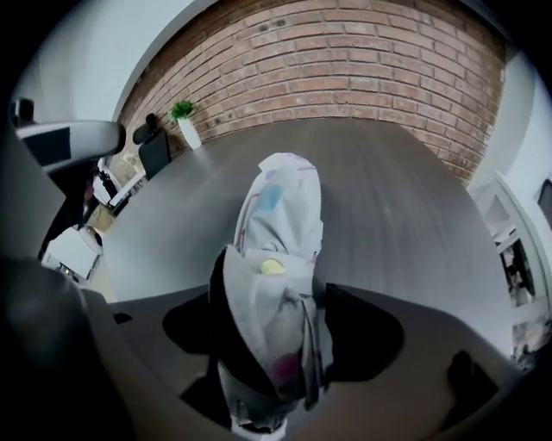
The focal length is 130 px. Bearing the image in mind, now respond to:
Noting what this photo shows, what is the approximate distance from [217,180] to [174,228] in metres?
0.146

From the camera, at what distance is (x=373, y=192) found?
165 millimetres

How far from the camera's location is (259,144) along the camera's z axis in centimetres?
38.6

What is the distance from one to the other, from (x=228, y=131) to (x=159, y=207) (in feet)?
1.999

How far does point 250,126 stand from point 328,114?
15.72 inches

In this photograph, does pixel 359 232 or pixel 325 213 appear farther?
pixel 325 213

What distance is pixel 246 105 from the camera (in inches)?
20.44

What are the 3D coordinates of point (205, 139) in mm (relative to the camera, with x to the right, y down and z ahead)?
(-487, -552, 729)

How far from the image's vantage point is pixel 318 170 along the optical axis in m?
0.223

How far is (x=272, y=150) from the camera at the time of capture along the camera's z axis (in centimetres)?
32.8

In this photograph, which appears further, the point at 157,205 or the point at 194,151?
the point at 194,151

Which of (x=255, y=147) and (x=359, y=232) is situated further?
(x=255, y=147)

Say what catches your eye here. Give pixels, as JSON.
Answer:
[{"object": "folded umbrella", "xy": [281, 195]}]

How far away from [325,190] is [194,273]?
22.0cm

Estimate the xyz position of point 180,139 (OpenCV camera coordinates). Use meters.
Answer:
(-0.746, -0.622, 0.768)

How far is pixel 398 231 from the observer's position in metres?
0.121

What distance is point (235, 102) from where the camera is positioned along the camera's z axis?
511mm

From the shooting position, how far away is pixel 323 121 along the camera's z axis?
441 millimetres
